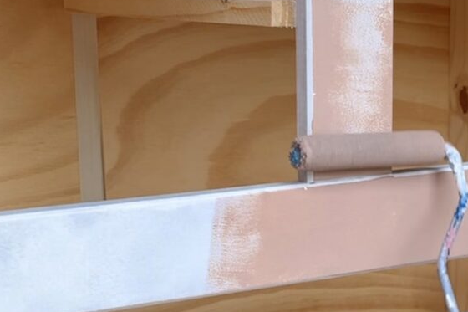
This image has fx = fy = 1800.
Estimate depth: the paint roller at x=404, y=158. 111.4 centimetres
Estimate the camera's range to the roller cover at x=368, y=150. 109.6 centimetres
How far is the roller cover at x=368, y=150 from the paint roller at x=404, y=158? 2.9 centimetres
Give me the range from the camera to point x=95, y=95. 147.5 centimetres
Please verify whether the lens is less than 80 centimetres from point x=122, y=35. nope
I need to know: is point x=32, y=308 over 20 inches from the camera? yep
